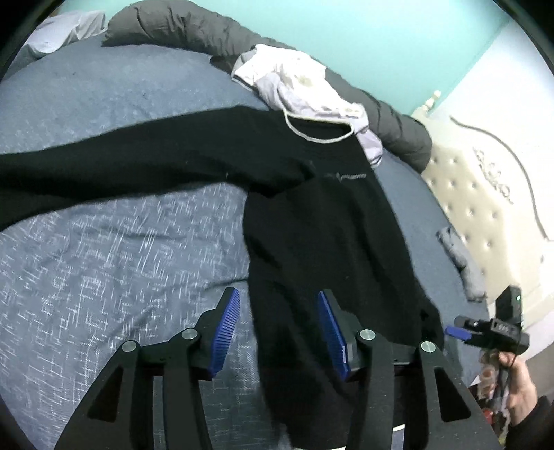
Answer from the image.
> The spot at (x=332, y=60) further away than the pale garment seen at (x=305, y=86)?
yes
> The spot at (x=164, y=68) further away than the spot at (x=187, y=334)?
yes
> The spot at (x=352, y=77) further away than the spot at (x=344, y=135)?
yes
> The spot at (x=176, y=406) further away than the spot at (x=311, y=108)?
no
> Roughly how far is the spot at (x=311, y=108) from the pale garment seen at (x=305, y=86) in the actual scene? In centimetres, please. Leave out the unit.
11.0
